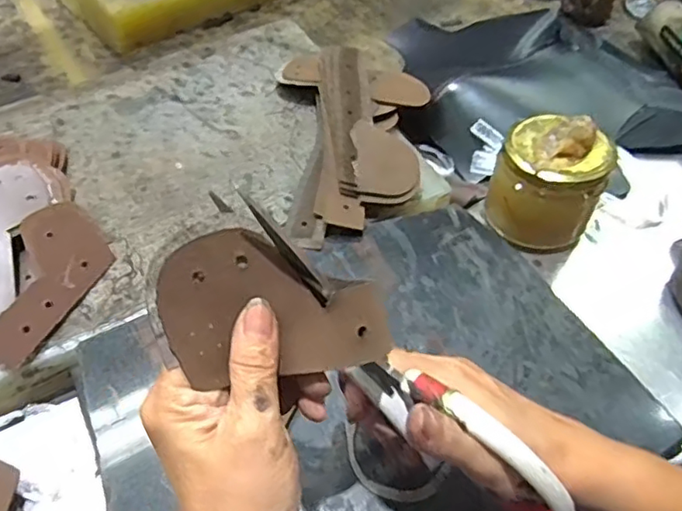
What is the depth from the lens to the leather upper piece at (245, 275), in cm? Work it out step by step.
Opposite edges: (155, 309), (384, 309)
True size parallel to the image plane ≈ 9.2 cm
Size in the image = 384 - 155 = 229 px
Focal length ≈ 600 px
Depth = focal length · true size / size in the image = 600 · 9.2 / 229 = 24.1 cm
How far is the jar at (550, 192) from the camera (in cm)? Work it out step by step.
Opposite edges: (584, 116), (517, 248)
True size parallel to the image plane ≈ 12.0 cm
Size in the image = √((584 - 517)² + (248 - 116)²) = 148 px
Depth = focal length · true size / size in the image = 600 · 12.0 / 148 = 48.6 cm
